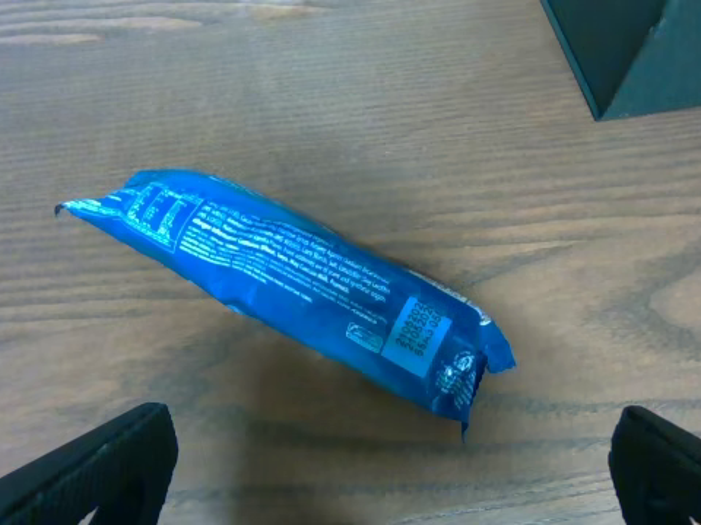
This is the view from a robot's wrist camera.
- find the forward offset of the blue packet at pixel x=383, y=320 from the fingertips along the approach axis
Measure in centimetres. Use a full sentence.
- For the fingertips to be even with the blue packet at pixel x=383, y=320, the arm must advance 6.9 centimetres.
